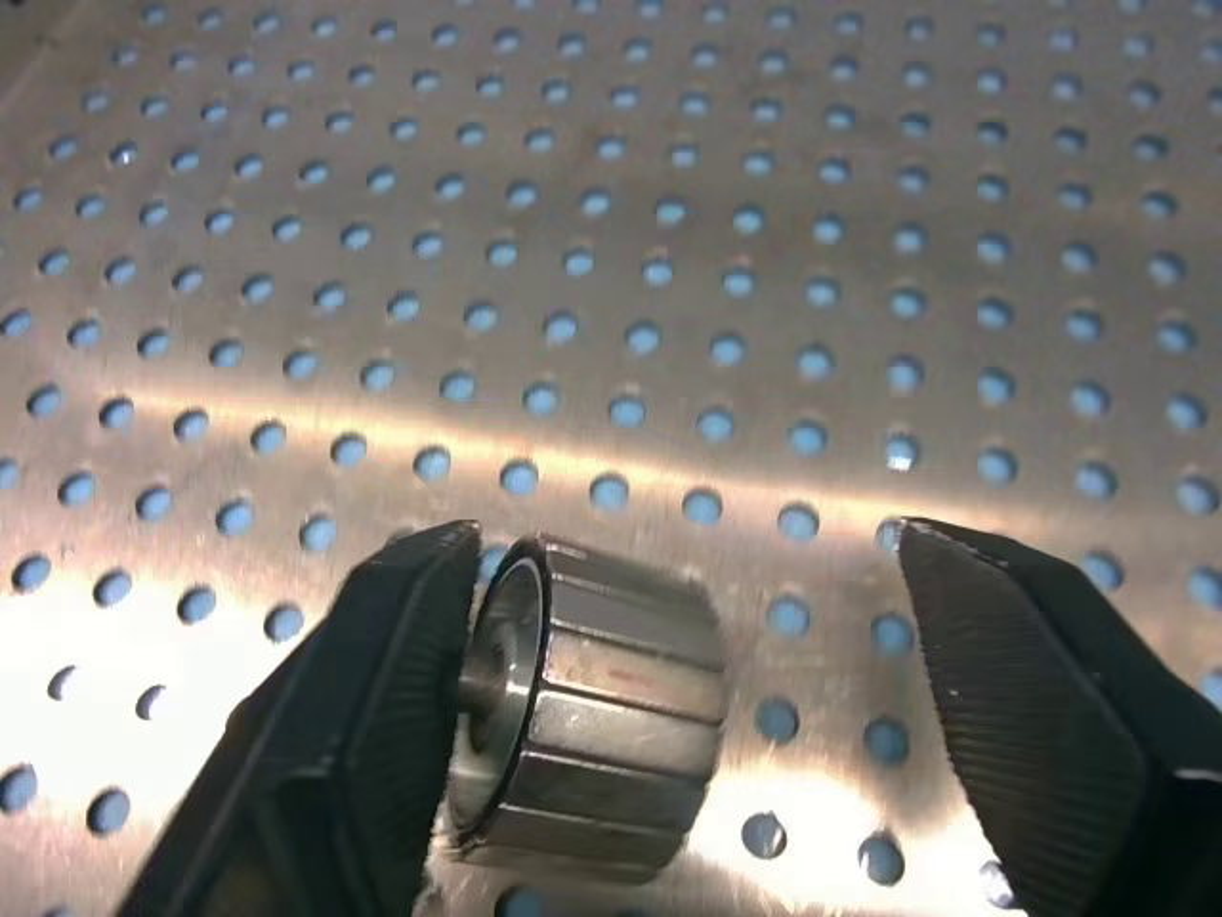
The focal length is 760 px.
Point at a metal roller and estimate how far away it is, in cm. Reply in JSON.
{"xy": [592, 688], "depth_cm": 8.3}
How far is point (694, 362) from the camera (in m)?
0.138
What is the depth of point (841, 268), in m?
0.145
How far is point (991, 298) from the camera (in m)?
0.139
